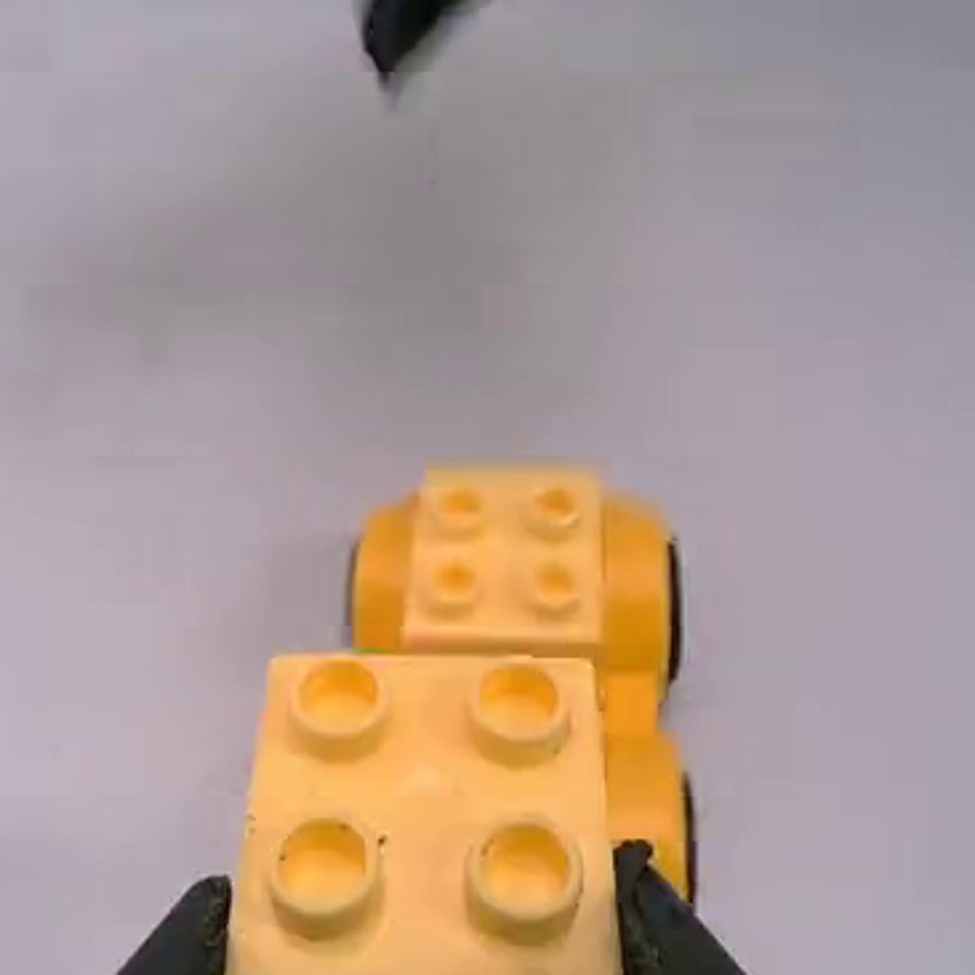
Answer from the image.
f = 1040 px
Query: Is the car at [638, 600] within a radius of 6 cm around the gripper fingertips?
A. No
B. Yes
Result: A
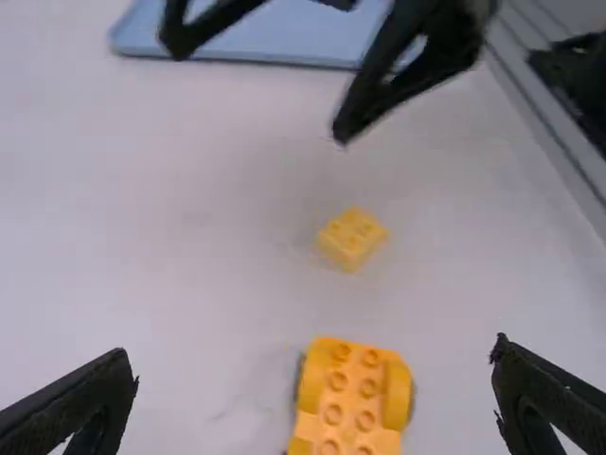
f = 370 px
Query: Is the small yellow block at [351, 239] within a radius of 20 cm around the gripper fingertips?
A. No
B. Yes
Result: B
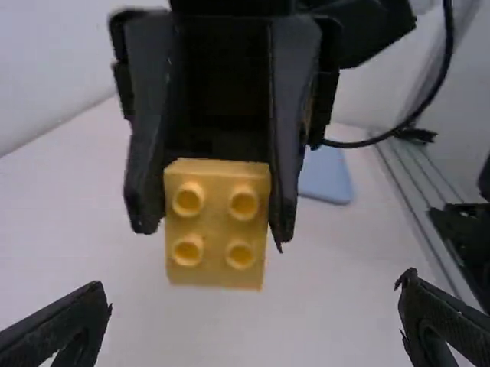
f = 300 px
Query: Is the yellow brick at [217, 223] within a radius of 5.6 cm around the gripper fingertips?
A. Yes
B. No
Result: A
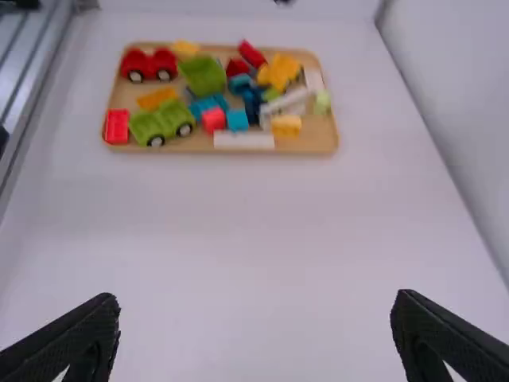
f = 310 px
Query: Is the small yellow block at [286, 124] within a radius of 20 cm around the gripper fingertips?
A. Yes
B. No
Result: B
